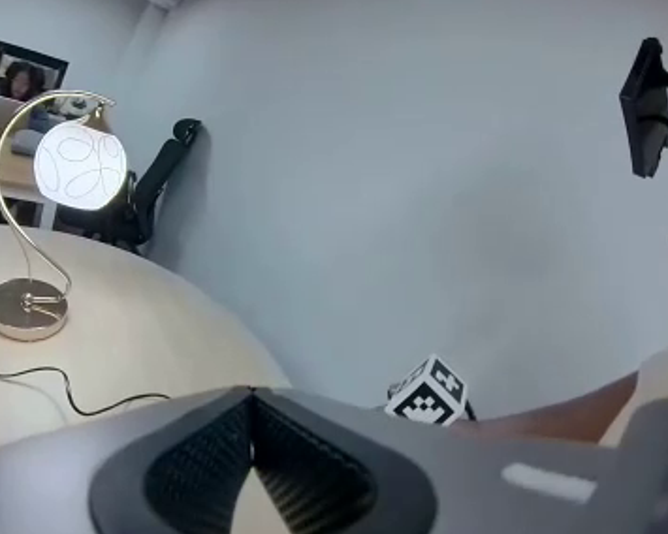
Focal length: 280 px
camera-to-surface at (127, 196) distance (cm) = 127.8
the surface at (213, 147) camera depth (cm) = 136.0
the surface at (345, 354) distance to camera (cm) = 92.0
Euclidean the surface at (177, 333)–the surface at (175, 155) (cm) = 128.5
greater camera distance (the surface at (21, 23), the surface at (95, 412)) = surface at (21, 23)
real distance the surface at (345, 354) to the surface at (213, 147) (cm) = 123.1
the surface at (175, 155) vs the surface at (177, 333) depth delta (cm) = 83.7
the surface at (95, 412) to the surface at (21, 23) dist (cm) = 407.6
